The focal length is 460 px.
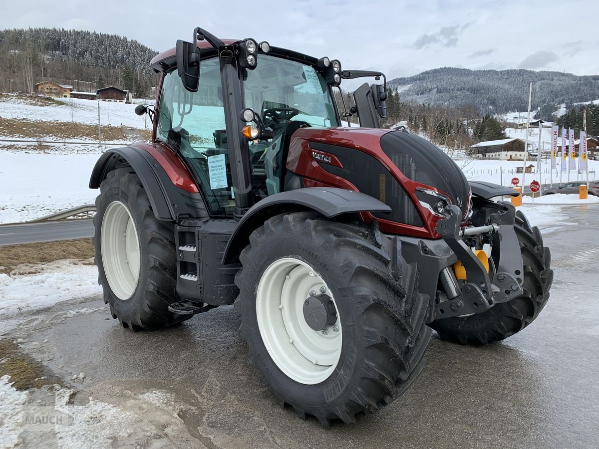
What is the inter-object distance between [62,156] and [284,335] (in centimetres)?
3981

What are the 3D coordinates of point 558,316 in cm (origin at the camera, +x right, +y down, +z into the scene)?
(256, 91, 456)

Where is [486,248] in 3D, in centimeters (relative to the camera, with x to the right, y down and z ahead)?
(131, 17, 323)

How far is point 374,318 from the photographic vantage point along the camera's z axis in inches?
89.7

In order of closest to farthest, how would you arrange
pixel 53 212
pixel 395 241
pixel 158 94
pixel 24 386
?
pixel 395 241
pixel 24 386
pixel 158 94
pixel 53 212

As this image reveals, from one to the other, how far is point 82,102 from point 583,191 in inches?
2996

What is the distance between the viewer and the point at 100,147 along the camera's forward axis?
146 feet

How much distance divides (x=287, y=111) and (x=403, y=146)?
1117 mm

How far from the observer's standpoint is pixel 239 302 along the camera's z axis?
2930 millimetres

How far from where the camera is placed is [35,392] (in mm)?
2961

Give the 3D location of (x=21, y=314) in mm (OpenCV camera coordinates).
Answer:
(-2778, 901, 4613)

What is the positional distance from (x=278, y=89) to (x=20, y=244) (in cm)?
698

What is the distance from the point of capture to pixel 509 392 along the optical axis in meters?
2.93

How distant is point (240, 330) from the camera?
293 cm

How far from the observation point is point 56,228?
43.5 ft

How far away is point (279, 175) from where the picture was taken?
138 inches

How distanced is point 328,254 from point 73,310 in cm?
354

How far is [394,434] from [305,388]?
0.53 m

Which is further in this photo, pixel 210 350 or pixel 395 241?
pixel 210 350

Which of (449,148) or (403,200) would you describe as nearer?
(403,200)

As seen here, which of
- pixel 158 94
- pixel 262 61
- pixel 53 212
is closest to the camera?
pixel 262 61

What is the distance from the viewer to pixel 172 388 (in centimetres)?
303

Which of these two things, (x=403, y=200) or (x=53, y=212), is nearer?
(x=403, y=200)
